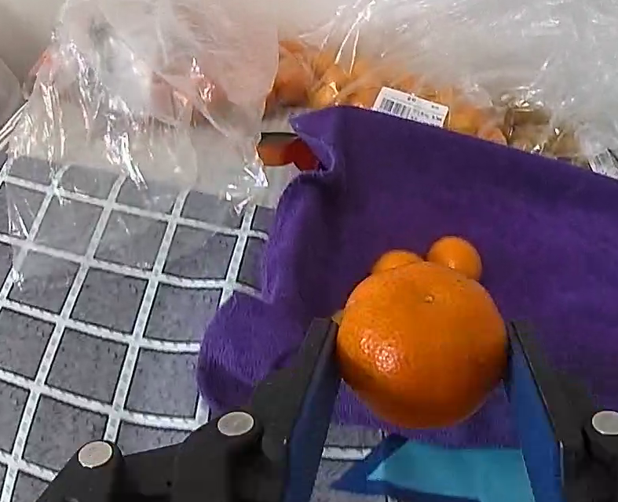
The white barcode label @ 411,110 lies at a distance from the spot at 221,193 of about 16.9 cm.
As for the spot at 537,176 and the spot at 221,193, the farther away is the spot at 537,176.
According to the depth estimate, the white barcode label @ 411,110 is 35.8 cm from the camera.
